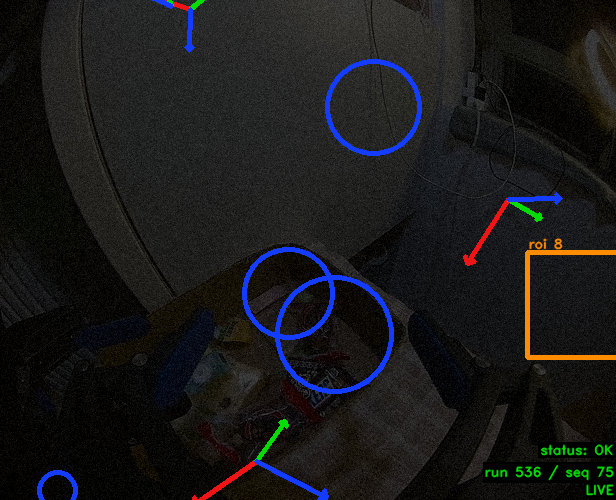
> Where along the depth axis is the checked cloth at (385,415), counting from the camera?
Roughly 174 millimetres from the viewpoint.
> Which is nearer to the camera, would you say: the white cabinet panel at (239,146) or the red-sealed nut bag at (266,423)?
The red-sealed nut bag is closest.
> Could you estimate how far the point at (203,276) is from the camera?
It's 289 millimetres away.
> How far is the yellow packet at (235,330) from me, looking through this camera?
The camera is 239 millimetres from the yellow packet at (235,330).
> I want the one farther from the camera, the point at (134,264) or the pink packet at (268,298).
The pink packet at (268,298) is deeper.
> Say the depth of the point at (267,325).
About 254 millimetres.
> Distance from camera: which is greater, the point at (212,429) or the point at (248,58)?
The more distant is the point at (248,58).
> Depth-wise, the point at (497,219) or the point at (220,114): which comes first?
The point at (220,114) is closer to the camera.
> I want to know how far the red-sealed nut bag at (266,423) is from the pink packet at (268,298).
Approximately 158 millimetres.
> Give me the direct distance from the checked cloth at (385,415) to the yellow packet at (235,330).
That's roughly 181 millimetres.
